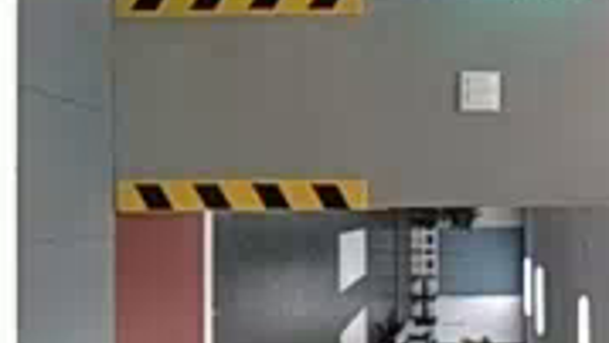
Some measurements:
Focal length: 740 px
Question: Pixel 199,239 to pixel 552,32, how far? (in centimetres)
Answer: about 187.2 centimetres

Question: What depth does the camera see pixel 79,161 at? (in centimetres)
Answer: about 232.0 centimetres

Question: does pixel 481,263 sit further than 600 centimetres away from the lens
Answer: yes

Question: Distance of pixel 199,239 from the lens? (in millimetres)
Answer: about 3448 millimetres

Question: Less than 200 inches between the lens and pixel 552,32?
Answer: yes

